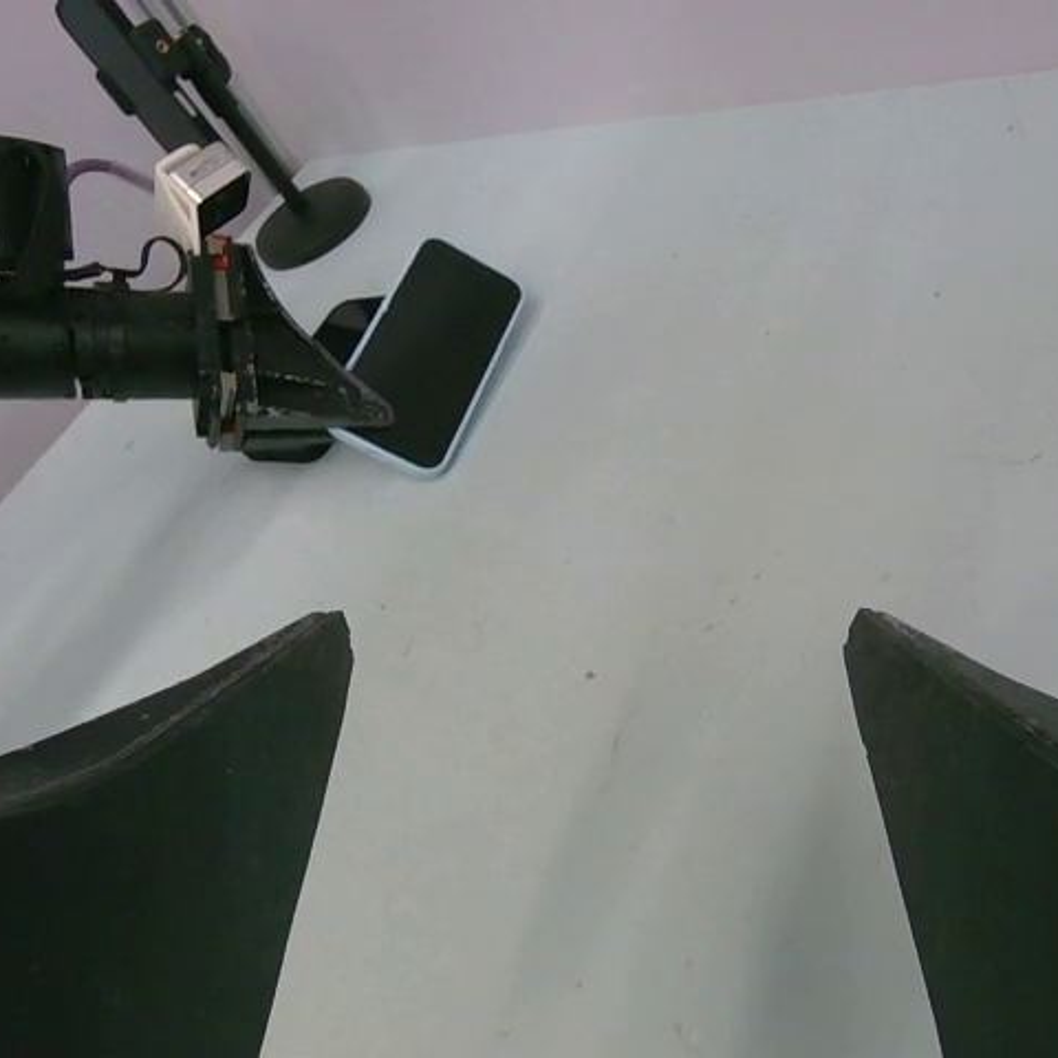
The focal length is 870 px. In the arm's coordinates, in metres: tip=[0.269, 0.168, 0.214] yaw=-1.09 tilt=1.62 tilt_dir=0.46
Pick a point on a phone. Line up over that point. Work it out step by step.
Phone: pixel (435, 355)
Where the gripper would land: (823, 953)
Error right in the image: about -0.169 m
Error up in the image: about 0.351 m
Image right, in the arm's axes = (cos(yaw), sin(yaw)) = (cos(-1.09), sin(-1.09)) = (0.462, -0.887)
Image up, in the arm's axes = (-sin(yaw), cos(yaw)) = (0.887, 0.462)
Move = error right * image right + error up * image up = -0.169 * (0.462, -0.887) + 0.351 * (0.887, 0.462) = (0.233, 0.312) m
Target = tip + move = (0.269, 0.168) + (0.233, 0.312) = (0.502, 0.480) m
Length of the move = sqrt(0.233^2 + 0.312^2) = 0.389 m
Lined up before moving (within 0.02 m)? 0.389 >= 0.02, so no
